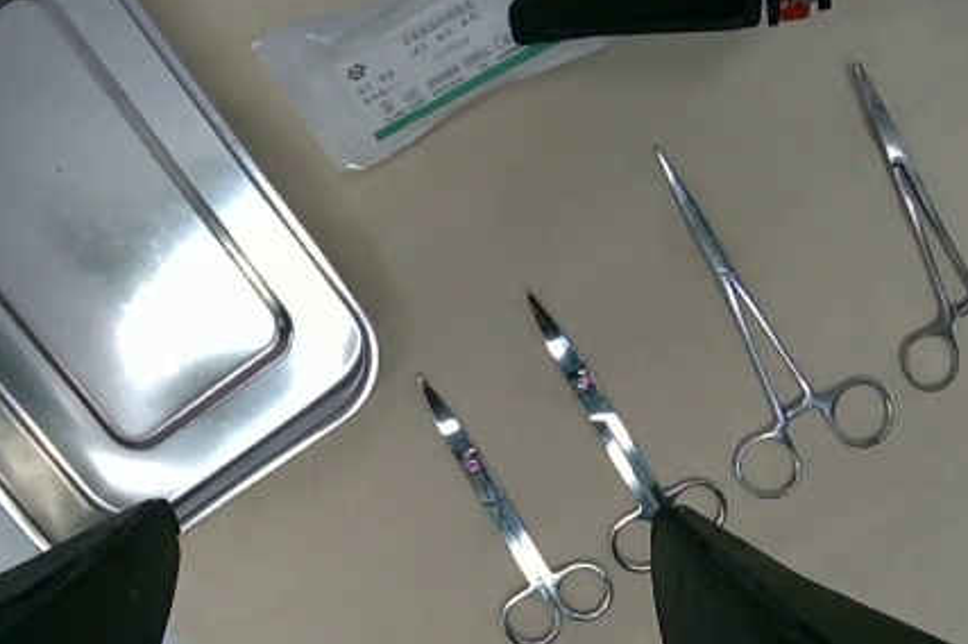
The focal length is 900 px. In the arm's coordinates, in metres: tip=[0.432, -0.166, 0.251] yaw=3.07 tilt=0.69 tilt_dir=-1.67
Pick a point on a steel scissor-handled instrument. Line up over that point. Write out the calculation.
Steel scissor-handled instrument: pixel (746, 311)
Going straight down, the gripper lands at: (430, 353)
Offset right in the image ≈ 0.131 m
Offset up in the image ≈ 0.018 m
Image right, in the arm's axes = (cos(yaw), sin(yaw)) = (cos(3.07), sin(3.07)) = (-0.997, 0.072)
Image up, in the arm's axes = (-sin(yaw), cos(yaw)) = (-0.072, -0.997)
Move = offset right × image right + offset up × image up = 0.131 × (-0.997, 0.072) + 0.018 × (-0.072, -0.997) = (-0.132, -0.009) m
New position = tip + move = (0.432, -0.166) + (-0.132, -0.009) = (0.300, -0.175) m
Distance to move = √((-0.132)² + (-0.009)²) = 0.132 m
Lined up before the move (within 0.02 m)? 0.132 ≥ 0.02, so no
